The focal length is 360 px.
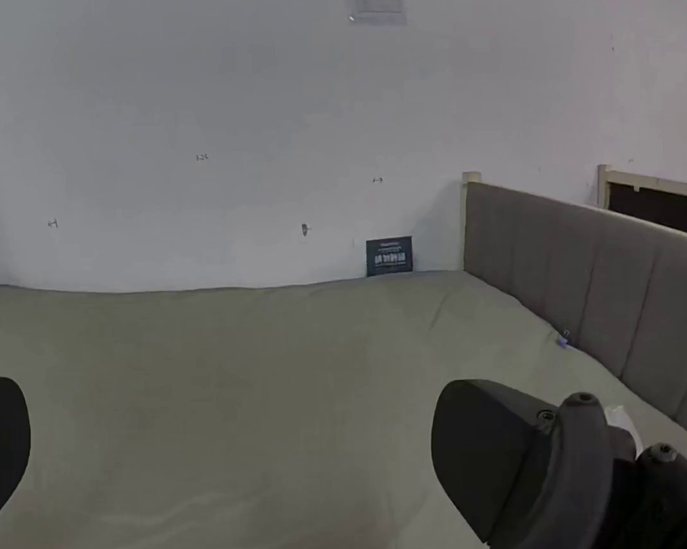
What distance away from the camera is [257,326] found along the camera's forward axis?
3.153ft

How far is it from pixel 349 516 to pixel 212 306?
79.1 cm

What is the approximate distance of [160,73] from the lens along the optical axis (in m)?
0.983

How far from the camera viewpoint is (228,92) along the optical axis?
41.70 inches

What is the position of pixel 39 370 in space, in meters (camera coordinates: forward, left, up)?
(0.631, 0.683, -0.269)

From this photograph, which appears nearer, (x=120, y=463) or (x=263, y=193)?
(x=120, y=463)

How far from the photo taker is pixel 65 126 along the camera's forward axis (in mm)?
957

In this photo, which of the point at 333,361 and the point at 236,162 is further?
the point at 236,162

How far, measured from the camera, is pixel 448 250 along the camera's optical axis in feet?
4.626

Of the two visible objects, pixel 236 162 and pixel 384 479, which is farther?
pixel 236 162

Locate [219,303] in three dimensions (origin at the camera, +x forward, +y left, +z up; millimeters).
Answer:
(1103, 385, -98)

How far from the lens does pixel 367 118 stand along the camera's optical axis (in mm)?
1189

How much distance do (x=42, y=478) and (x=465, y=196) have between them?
4.626 feet

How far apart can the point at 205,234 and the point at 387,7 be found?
1.067 metres

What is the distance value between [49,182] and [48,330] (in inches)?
24.33

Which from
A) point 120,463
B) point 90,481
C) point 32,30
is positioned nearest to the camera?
point 90,481

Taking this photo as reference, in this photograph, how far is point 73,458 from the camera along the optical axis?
17.43 inches

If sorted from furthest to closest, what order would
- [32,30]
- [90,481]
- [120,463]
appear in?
[32,30]
[120,463]
[90,481]

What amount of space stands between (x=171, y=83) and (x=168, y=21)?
0.783ft

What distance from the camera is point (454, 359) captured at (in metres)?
0.786

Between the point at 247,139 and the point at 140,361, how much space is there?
78.8 centimetres

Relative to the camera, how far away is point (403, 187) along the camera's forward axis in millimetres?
1294

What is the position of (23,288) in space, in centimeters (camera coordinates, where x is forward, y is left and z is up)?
(106.1, 125.5, -12.1)
